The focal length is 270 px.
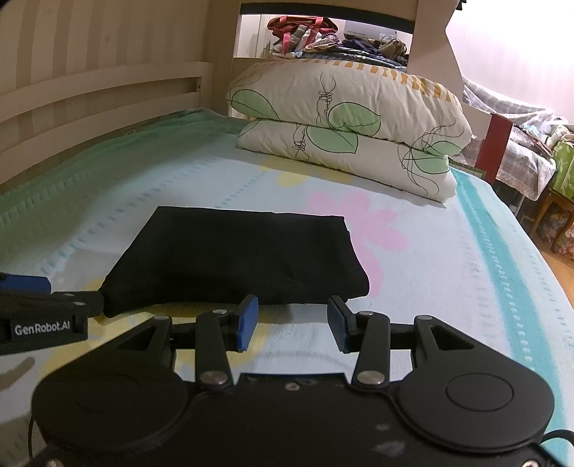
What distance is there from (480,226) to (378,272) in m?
0.412

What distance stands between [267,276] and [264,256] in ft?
0.120

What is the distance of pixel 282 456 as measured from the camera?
36mm

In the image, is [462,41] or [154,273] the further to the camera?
[462,41]

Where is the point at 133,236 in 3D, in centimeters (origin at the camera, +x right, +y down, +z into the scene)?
(-25.3, -0.4, 36.6)

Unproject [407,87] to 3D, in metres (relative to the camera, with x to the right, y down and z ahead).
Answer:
(0.289, -0.391, 0.566)

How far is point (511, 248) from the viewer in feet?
1.654

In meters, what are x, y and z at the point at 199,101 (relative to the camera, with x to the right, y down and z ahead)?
(-0.432, -0.625, 1.047)

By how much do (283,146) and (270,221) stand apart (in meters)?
0.370

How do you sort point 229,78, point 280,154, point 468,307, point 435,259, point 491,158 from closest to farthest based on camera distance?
1. point 468,307
2. point 435,259
3. point 280,154
4. point 491,158
5. point 229,78

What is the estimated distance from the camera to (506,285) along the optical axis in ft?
1.262

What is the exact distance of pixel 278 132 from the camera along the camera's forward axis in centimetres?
68.2

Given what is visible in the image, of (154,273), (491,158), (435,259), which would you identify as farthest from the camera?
(491,158)

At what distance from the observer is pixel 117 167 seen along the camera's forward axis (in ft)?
1.844

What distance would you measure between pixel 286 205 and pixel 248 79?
0.411 metres

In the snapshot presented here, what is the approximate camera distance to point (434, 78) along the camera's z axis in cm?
82.2

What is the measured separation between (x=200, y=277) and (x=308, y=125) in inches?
20.56

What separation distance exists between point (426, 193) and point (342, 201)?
0.253 m

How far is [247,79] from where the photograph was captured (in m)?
0.636

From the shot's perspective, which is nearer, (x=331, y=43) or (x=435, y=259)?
(x=435, y=259)

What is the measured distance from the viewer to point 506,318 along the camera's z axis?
12.32 inches

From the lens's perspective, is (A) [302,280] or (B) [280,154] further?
(B) [280,154]

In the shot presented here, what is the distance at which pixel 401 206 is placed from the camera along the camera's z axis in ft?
1.906
